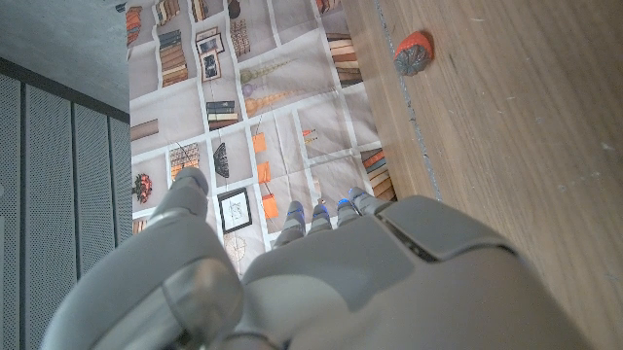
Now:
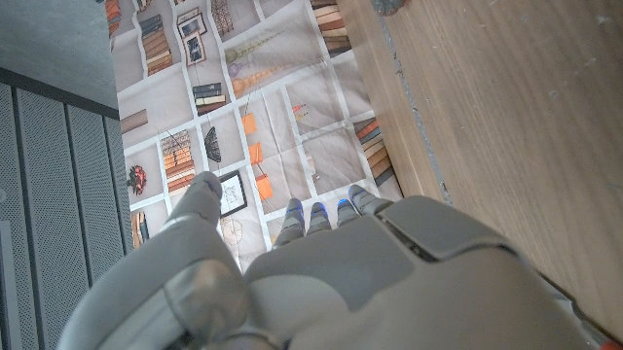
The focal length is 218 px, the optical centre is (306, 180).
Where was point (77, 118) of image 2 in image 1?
[82, 117]
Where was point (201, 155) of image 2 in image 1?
[209, 169]
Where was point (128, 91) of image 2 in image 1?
[141, 100]
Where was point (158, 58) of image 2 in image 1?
[174, 71]
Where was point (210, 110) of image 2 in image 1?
[222, 126]
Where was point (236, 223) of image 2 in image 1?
[239, 239]
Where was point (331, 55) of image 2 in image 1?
[342, 86]
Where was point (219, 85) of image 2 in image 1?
[232, 103]
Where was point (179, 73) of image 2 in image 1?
[194, 87]
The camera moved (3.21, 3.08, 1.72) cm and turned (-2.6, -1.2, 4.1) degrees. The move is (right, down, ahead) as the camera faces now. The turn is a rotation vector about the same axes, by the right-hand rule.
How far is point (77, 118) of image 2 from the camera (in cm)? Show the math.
Same point in image 1: (82, 117)
Lens distortion: small
With the camera's turn undone = (82, 117) rotated by (2.6, 1.2, -4.1) degrees = (84, 124)
Shift in x = 84 - 77 = 7 px, too small to triangulate
Depth by eye ~ 128.9 cm
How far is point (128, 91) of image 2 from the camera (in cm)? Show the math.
Same point in image 1: (141, 100)
Lens distortion: small, but non-square pixels can throw off triangulation
Depth by eye ~ 77.1 cm
